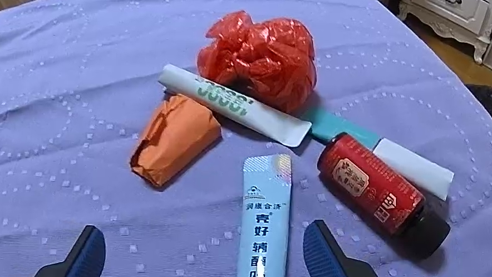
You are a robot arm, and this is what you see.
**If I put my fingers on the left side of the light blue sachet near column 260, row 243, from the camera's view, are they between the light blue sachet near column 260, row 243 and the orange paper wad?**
Yes.

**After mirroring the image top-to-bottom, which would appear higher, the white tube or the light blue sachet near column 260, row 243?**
The light blue sachet.

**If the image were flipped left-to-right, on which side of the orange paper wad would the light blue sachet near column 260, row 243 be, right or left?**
Left.

